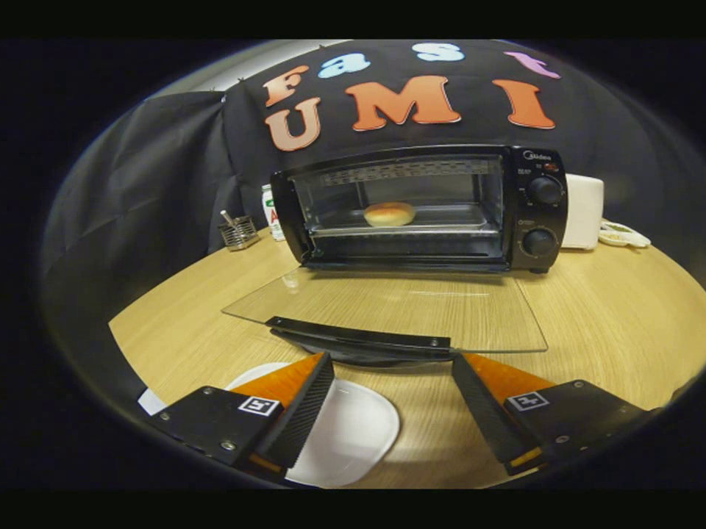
> Of the surface at (x=323, y=368) and the white appliance at (x=582, y=211), which one is farther from the camera? Answer in a sentence.
Ranking the white appliance at (x=582, y=211) and the surface at (x=323, y=368) by depth, the farther comes out as the white appliance at (x=582, y=211).
> How far from the camera would you say the empty white plate at (x=347, y=434) is? A rough figure will do. Answer in a sentence.
From the lens, the empty white plate at (x=347, y=434) is about 113 mm away.
> Find the depth of the surface at (x=593, y=230). A rough figure will do. Answer in a sentence.
Looking through the camera, the surface at (x=593, y=230) is about 227 mm away.
> Taking the surface at (x=568, y=231) as the closer one, how much farther is the surface at (x=234, y=272)? A rough figure will do. Answer in a sentence.
The surface at (x=234, y=272) is more remote from the camera than the surface at (x=568, y=231) by 207 mm.
> How far does the round bread bun at (x=390, y=214) lie from the point of view of this shot? A rough figure will do. Answer in a sentence.
The round bread bun at (x=390, y=214) is at a depth of 299 mm.
> Is the surface at (x=424, y=346) nearer than 200 mm to the camera or not? (yes/no)
yes
